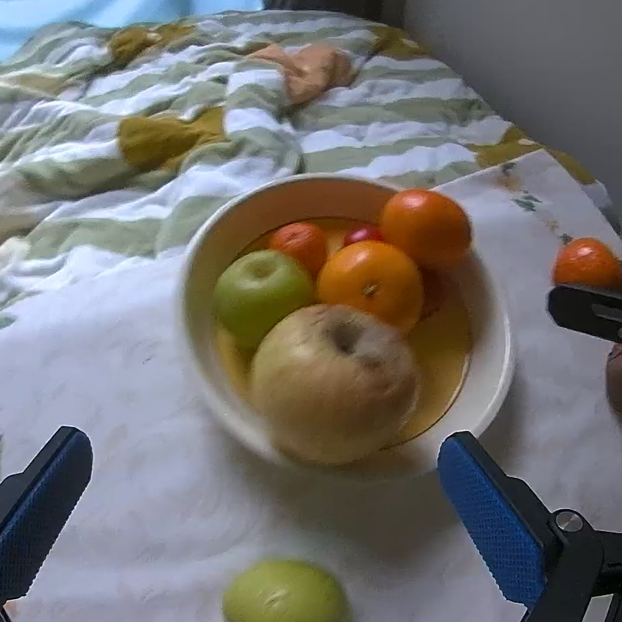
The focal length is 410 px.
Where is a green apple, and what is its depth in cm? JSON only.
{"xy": [264, 286], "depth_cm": 20.0}
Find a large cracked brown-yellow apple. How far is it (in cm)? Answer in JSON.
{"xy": [335, 379], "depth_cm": 14.9}
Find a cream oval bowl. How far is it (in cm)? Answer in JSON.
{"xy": [308, 196], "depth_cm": 27.3}
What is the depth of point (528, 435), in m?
0.217
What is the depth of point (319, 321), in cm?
17.1
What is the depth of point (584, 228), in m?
0.310
